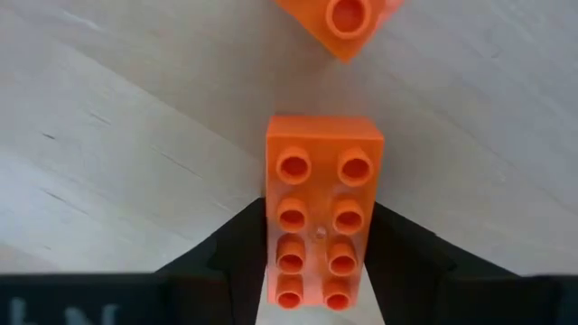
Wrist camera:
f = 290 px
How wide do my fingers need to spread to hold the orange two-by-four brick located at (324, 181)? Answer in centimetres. about 3.1 cm
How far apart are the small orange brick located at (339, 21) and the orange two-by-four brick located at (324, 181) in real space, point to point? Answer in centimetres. about 4.1 cm
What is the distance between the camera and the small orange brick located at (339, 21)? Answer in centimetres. about 6.6 cm
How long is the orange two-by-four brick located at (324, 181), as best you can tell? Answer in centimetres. about 6.4 cm
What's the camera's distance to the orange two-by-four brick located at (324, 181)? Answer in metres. about 0.082 m
